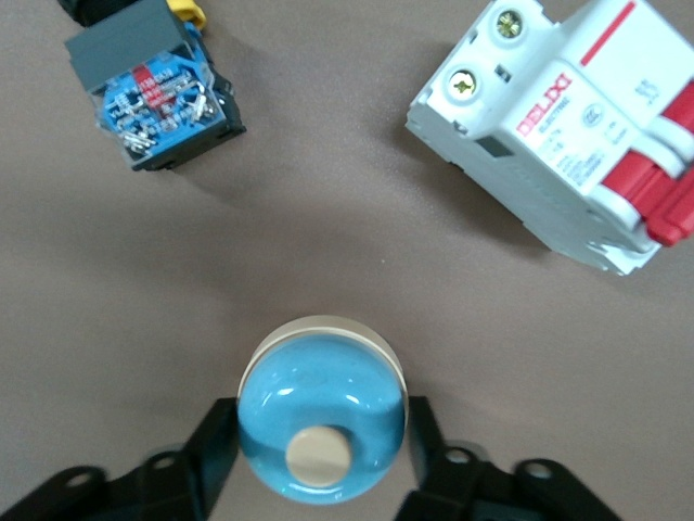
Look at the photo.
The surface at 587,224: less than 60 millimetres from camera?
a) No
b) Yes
a)
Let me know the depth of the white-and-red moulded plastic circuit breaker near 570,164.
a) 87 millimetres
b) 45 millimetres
a)
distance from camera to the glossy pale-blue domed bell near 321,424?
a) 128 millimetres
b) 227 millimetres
a)
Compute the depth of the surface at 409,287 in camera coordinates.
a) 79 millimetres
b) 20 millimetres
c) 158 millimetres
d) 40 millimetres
c)
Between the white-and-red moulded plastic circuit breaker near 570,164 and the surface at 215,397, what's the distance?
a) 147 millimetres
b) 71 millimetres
a)
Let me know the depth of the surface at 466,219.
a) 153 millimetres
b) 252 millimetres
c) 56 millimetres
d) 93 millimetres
a)
